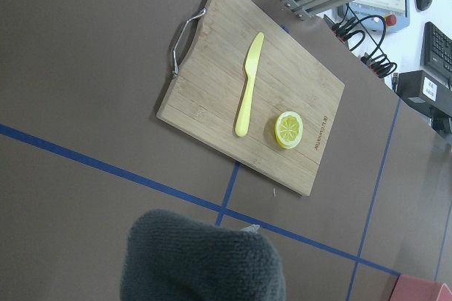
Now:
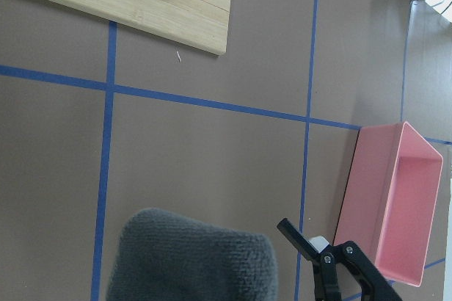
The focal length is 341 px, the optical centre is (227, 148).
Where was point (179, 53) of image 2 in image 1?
[275, 190]
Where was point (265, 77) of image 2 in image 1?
[332, 217]
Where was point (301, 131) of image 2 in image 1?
[350, 268]
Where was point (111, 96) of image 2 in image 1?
[221, 217]
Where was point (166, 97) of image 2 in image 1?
[258, 223]
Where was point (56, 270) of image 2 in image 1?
out of view
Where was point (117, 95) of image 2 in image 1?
[225, 216]
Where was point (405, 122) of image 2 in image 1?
[443, 284]
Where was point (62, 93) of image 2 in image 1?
[191, 210]
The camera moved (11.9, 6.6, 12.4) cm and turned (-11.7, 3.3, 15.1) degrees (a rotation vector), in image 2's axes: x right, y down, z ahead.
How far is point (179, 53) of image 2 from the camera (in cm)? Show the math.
In image 1: (275, 190)
Lens distortion: small
Without the rotation = (275, 190) rotated by (11.7, -3.3, -15.1) degrees = (255, 110)
Shift in x = 255 - 179 = 76 px
Pixels from centre = 255 - 227 = 28 px
Depth = (focal length * move right - pixels from centre * move ahead) / shift = (341 * 11.9 - 28 * 12.4) / 76 = (4057.9 - 347.2) / 76 = 3710.7 / 76 = 48.8 cm
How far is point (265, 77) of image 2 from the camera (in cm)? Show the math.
In image 1: (332, 217)
Lens distortion: small
Without the rotation = (332, 217) rotated by (11.7, -3.3, -15.1) degrees = (315, 120)
Shift in x = 315 - 265 = 50 px
Pixels from centre = 315 - 227 = 88 px
Depth = (focal length * move right - pixels from centre * move ahead) / shift = (341 * 11.9 - 88 * 12.4) / 50 = (4057.9 - 1091.2) / 50 = 2966.7 / 50 = 59.3 cm
